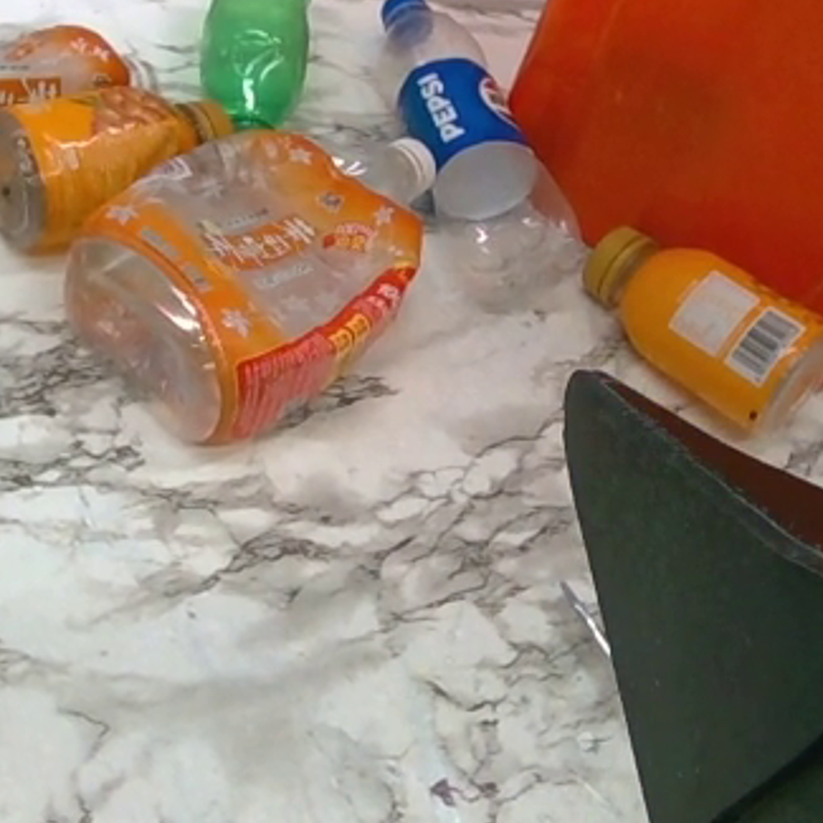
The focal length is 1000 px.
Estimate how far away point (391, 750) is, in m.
0.347
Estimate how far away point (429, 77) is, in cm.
55.4
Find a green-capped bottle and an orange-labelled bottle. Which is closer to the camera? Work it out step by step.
Green-capped bottle: pixel (257, 29), depth ≈ 53.6 cm
Orange-labelled bottle: pixel (722, 332), depth ≈ 45.9 cm
Comparison: 45.9 < 53.6
Answer: orange-labelled bottle
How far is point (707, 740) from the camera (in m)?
0.098
